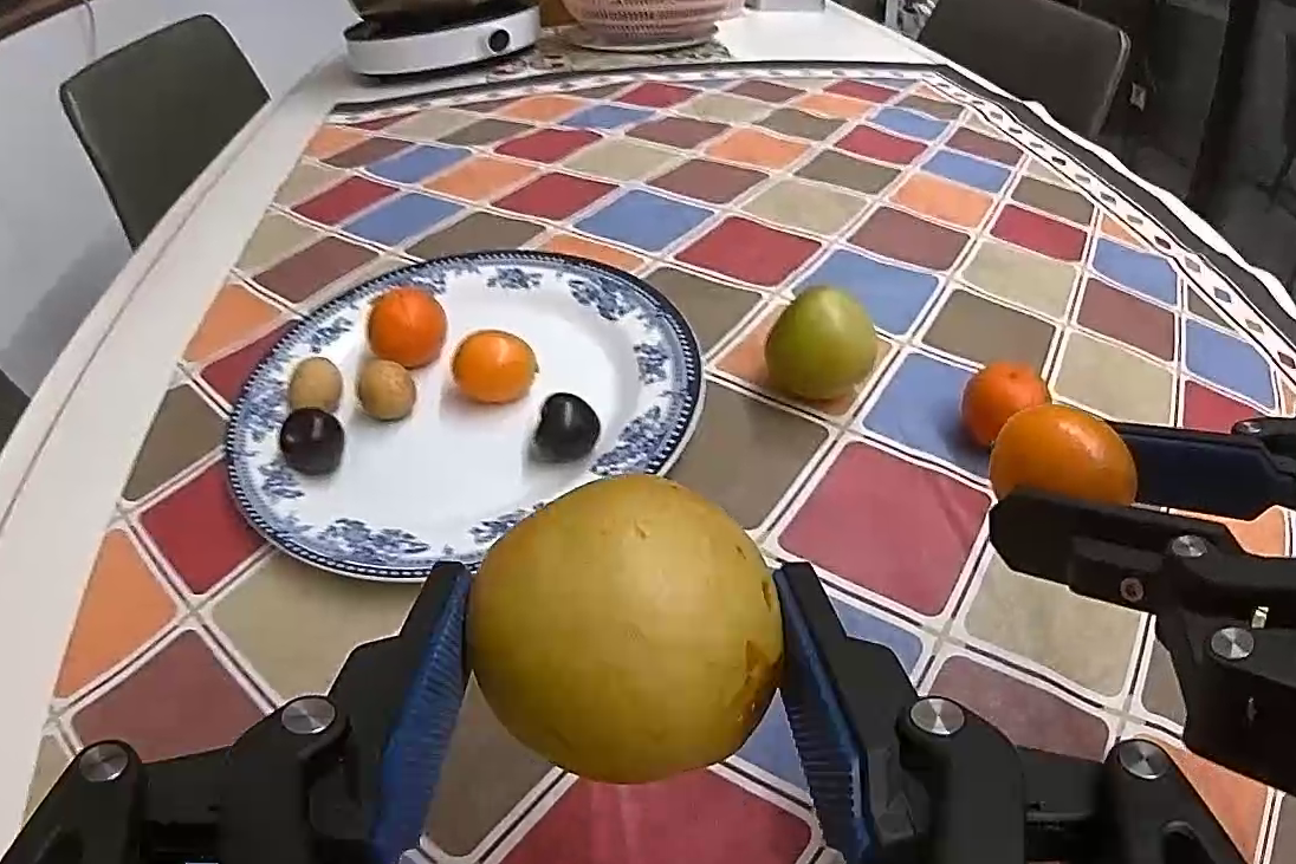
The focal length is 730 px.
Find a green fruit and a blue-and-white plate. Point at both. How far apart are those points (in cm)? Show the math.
Green fruit: at (626, 617), depth ≈ 9.5 cm
Blue-and-white plate: at (422, 489), depth ≈ 28.1 cm
Offset across the image ≈ 8.0 cm
Depth offset = 28.1 − 9.5 = 18.6 cm
Straight-line distance = √(offset across the image² + depth offset²) = √(8.0² + 18.6²) = 20.2 cm
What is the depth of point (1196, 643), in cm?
7.7
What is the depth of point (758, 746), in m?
0.198
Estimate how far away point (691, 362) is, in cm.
31.6
